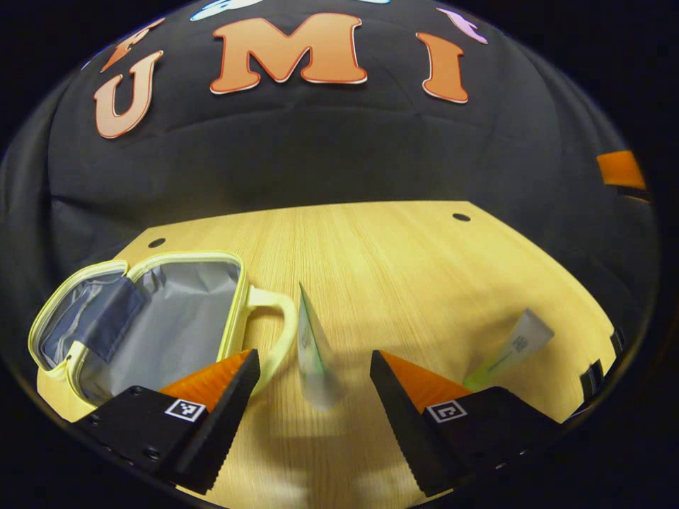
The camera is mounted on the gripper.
Pixel (x=465, y=167) vs pixel (x=407, y=378): is the first one farther from the camera?

Yes

How far does the camera sit from pixel (x=368, y=147)? (in millimetres) Say it as you would aloud.

Five hundred forty-three millimetres

How far is it from pixel (x=407, y=378) over to pixel (x=286, y=206)? (in millimetres) Say it as you would aloud.

Six hundred seventeen millimetres

I'd like the distance from the camera to pixel (x=286, y=206). (in millimetres) Say it as you would aloud.

Six hundred thirty-seven millimetres

Depth reading at pixel (x=391, y=224)? (in millimetres) Say it as you would aloud.

Five hundred forty-seven millimetres

Of pixel (x=199, y=120) and pixel (x=158, y=350), which one is farther from the camera?

Pixel (x=199, y=120)

